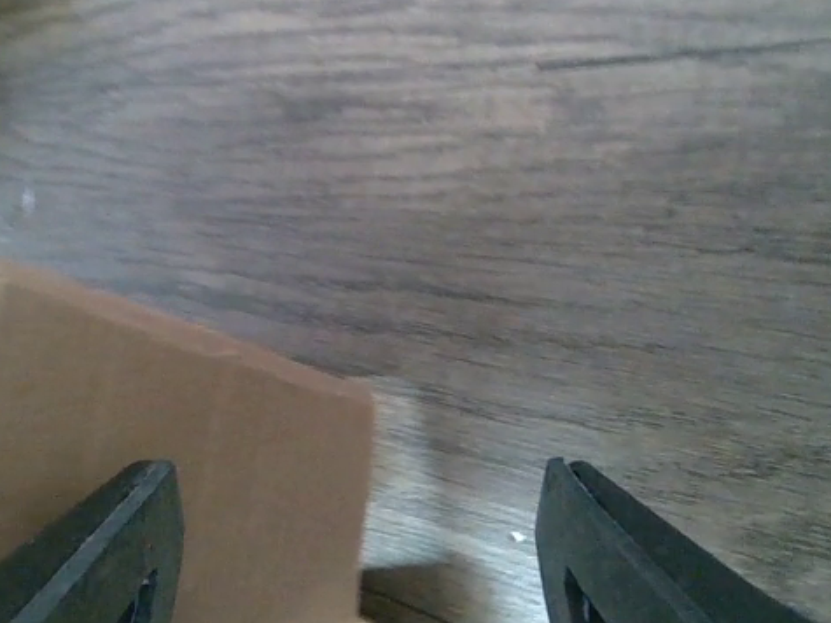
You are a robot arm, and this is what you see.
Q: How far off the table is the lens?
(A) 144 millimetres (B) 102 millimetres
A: A
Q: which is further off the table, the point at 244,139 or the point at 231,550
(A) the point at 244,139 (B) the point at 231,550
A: B
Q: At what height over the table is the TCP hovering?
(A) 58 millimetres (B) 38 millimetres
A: A
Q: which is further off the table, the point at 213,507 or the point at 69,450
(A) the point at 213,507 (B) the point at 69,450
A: B
